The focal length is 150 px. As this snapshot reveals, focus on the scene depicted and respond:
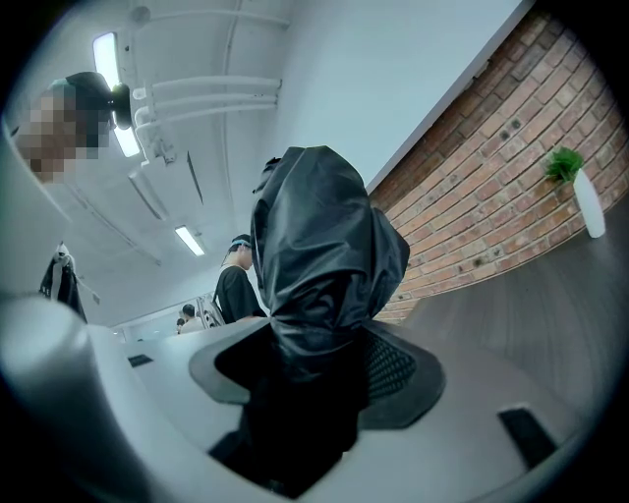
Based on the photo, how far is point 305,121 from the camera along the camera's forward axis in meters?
0.911

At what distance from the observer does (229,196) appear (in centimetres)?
238.3

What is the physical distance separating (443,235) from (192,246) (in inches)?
148.39

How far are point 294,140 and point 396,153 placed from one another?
930mm

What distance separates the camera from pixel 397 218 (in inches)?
29.65

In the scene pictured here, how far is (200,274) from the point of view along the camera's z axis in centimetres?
355.2

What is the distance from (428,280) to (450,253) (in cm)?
19.4

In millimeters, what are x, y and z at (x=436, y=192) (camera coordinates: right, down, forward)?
(557, -255, 537)

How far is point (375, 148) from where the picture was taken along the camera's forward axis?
1.937 ft

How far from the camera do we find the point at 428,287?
0.687m

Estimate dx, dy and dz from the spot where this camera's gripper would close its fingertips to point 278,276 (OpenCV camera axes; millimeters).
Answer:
(-15, -35, -17)

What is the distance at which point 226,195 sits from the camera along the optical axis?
2304 mm

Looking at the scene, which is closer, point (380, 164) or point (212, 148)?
point (380, 164)

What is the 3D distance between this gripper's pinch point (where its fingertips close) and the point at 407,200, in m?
0.806

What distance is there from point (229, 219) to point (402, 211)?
322.8 centimetres

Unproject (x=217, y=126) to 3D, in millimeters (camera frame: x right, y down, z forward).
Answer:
(-1140, -1443, 1269)

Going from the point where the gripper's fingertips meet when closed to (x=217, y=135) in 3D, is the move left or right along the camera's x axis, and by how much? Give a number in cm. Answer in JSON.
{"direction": "left", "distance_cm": 117.9}

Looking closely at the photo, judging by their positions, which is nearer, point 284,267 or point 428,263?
point 284,267

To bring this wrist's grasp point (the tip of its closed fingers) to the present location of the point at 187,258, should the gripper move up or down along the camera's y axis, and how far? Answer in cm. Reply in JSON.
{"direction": "down", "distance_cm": 22.1}

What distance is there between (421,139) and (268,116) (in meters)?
1.647

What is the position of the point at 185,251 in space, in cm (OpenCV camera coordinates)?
(-300.3, 9.2, 281.7)

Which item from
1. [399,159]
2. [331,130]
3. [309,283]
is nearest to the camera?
[309,283]

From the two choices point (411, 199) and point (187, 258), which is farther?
point (187, 258)

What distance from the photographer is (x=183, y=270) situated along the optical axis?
10.492 feet

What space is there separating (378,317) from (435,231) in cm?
80.8

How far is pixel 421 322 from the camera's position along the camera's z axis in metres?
0.517

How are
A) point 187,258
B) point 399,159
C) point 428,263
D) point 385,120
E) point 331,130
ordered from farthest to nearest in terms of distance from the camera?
point 187,258, point 331,130, point 428,263, point 399,159, point 385,120
